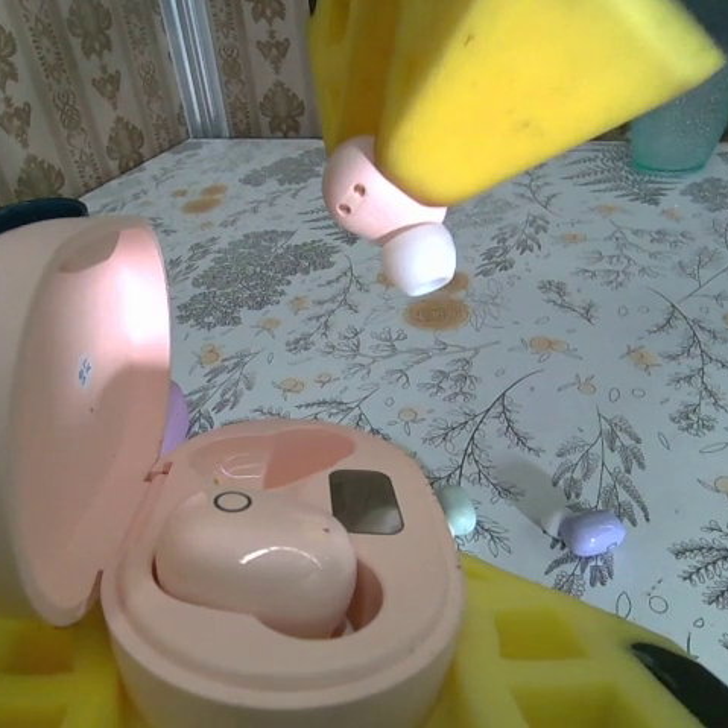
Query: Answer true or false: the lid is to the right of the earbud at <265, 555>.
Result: false
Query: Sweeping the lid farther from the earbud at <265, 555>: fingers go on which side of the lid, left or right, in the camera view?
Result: right
